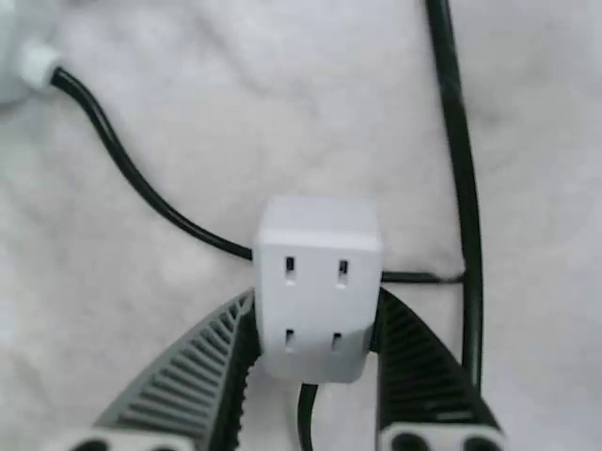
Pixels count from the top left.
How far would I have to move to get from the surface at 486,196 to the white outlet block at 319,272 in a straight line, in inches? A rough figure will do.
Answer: About 2 inches apart.
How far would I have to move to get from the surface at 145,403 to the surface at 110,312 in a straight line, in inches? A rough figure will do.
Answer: About 2 inches apart.
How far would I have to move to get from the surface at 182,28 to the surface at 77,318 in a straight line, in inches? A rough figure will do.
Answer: About 4 inches apart.
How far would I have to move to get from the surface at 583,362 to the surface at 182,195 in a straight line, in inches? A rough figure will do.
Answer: About 5 inches apart.
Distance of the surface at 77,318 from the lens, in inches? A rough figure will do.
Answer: Approximately 5 inches.
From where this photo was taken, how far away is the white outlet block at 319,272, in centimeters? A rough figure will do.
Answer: Its depth is about 10 centimeters.
